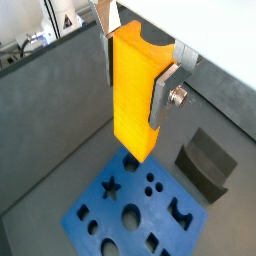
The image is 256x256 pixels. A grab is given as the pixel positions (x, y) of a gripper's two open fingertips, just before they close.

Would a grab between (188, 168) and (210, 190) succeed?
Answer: No

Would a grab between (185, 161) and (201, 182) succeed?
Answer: No

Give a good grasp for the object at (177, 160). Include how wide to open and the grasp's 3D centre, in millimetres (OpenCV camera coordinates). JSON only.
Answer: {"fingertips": [[196, 194], [200, 164]], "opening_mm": 64, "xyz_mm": [187, 95, 394]}

